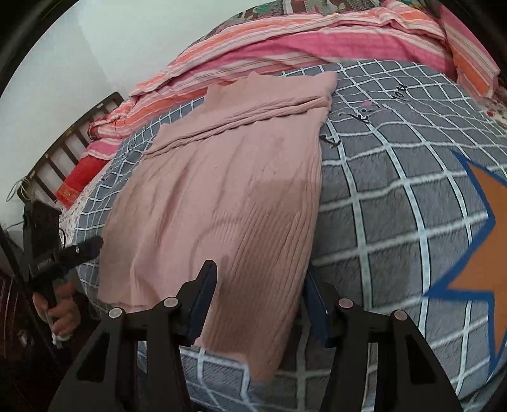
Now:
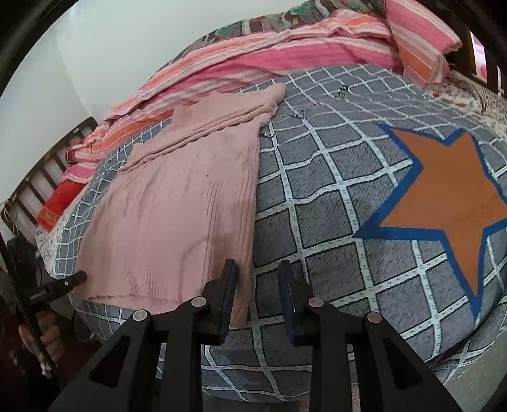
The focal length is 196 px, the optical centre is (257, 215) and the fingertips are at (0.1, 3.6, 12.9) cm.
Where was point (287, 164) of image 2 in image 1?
[360, 190]
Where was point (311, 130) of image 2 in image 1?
[387, 147]
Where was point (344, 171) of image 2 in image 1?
[426, 214]
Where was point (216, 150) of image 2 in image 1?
[263, 146]
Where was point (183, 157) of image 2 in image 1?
[221, 148]
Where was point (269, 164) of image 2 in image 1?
[336, 184]
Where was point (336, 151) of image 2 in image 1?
[417, 184]
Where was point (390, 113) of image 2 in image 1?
[460, 137]
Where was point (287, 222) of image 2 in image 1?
[356, 275]
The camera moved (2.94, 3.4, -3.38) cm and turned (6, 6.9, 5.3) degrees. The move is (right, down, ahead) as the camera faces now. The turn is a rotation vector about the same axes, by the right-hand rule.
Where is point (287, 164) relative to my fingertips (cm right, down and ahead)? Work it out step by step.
Same point in image 1: (360, 190)
Lens distortion: too large to triangulate
Depth by eye ≈ 16.1 cm
Right of the camera ≈ 2.6 cm
Down from the camera ≈ -4.4 cm
From the fingertips = (right, down, depth) - fingertips = (2.6, -4.4, 16.1) - (0.1, 3.6, 12.9) = (2.5, -8.0, 3.2) cm
Would the fingertips close on that exact spot? no
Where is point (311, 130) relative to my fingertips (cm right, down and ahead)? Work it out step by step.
Same point in image 1: (387, 147)
Lens distortion: too large to triangulate
Depth by eye ≈ 17.9 cm
Right of the camera ≈ 5.5 cm
Down from the camera ≈ -8.6 cm
From the fingertips = (right, down, depth) - fingertips = (5.5, -8.6, 17.9) - (0.1, 3.6, 12.9) = (5.4, -12.2, 5.0) cm
Would the fingertips close on that exact spot? no
